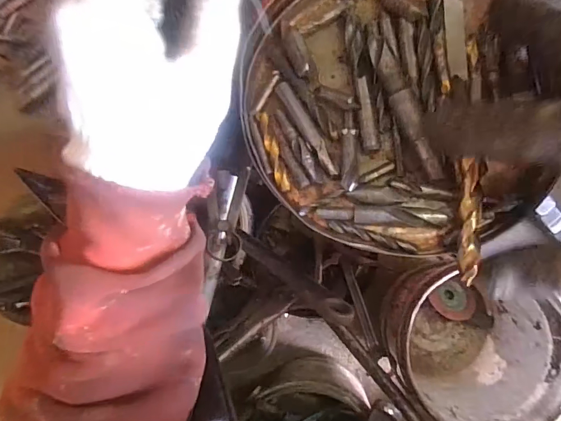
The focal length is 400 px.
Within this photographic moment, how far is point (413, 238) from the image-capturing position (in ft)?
0.82

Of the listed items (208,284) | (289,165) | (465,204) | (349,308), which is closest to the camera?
(465,204)

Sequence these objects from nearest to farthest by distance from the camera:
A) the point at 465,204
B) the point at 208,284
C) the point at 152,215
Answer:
the point at 152,215 < the point at 465,204 < the point at 208,284

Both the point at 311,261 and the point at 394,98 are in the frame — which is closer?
the point at 394,98

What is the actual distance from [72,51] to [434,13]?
226mm

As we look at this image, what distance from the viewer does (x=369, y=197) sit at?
248 mm

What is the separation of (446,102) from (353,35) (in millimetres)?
81

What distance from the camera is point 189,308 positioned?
0.778 ft

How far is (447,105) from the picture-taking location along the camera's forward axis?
0.25 m

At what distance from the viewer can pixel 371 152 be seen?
266mm

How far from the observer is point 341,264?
586 millimetres

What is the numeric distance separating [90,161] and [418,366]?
0.61m

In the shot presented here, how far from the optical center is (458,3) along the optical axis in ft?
0.85

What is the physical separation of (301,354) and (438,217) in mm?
509

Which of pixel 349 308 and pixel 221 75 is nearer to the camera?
pixel 221 75

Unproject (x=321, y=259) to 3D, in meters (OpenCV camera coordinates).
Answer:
(0.061, 0.071, 0.585)

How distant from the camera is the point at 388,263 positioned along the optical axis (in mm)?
570

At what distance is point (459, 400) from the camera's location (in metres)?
0.55

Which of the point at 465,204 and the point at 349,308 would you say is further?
the point at 349,308

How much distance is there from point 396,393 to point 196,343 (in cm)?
35.3

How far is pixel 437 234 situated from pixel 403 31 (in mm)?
140

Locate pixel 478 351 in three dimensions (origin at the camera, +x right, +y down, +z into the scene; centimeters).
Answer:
(30.2, 21.4, 61.0)

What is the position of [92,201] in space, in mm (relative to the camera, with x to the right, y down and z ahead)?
(-89, -4, 188)
